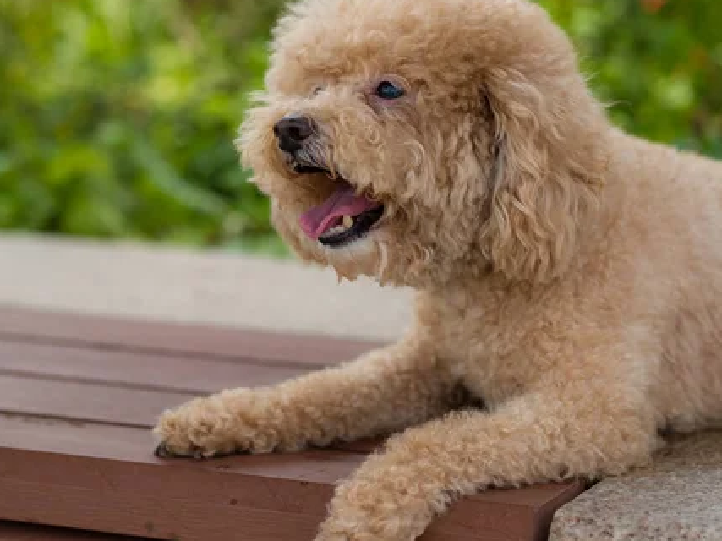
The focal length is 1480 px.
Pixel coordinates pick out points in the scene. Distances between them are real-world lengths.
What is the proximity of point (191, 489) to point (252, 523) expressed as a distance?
119 mm

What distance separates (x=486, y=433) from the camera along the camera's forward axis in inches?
92.4

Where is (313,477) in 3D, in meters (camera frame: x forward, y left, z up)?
(2.41, 0.08, -0.34)

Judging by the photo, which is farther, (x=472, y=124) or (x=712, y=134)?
(x=712, y=134)

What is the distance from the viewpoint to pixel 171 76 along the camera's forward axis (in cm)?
559

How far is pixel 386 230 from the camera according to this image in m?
2.41

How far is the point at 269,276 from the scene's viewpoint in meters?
4.17

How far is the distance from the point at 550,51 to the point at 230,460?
2.84 feet

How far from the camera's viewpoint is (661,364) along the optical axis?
102 inches

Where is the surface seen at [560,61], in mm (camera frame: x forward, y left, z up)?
(2412, -326, 341)

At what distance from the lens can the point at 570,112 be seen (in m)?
2.38

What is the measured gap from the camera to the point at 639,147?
8.80 ft

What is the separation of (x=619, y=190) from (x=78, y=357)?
1307 millimetres

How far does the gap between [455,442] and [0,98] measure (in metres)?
3.97

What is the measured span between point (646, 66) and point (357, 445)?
2697 mm

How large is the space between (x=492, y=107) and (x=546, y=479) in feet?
1.97

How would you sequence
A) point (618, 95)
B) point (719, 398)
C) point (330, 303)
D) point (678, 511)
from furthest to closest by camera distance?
point (618, 95) → point (330, 303) → point (719, 398) → point (678, 511)

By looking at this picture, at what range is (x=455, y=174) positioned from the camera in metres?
2.38

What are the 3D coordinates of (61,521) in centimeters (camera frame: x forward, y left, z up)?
(258, 52, -43)

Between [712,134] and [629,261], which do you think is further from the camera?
[712,134]

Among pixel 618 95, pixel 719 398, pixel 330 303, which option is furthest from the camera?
pixel 618 95

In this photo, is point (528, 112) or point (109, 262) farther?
point (109, 262)

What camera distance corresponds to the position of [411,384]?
272cm
